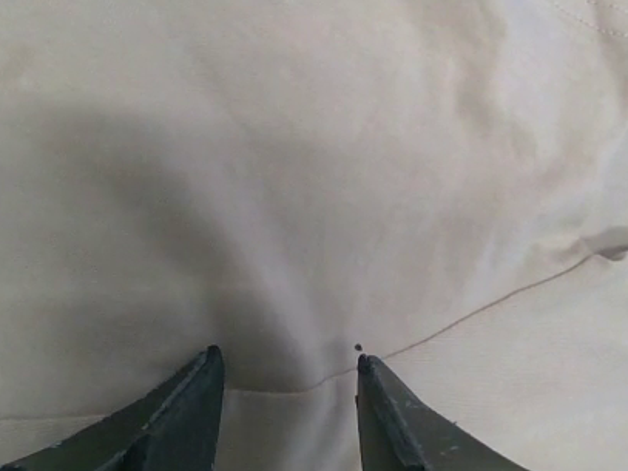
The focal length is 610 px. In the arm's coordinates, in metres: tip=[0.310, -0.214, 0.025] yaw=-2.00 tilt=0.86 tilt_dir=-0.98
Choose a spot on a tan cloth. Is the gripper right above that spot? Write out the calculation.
Tan cloth: pixel (119, 147)
Spot straight below the gripper: (262, 353)
Offset right in the image ≈ -0.036 m
Offset up in the image ≈ 0.052 m
Image right, in the arm's axes = (cos(yaw), sin(yaw)) = (cos(-2.00), sin(-2.00)) = (-0.416, -0.909)
Image up, in the arm's axes = (-sin(yaw), cos(yaw)) = (0.909, -0.416)
Move = offset right * image right + offset up * image up = -0.036 * (-0.416, -0.909) + 0.052 * (0.909, -0.416) = (0.062, 0.011) m
Goal = tip + move = (0.310, -0.214) + (0.062, 0.011) = (0.372, -0.203) m
Length of the move = sqrt(0.062^2 + 0.011^2) = 0.063 m
Lined up (within 0.02 m)? 0.063 >= 0.02, so no
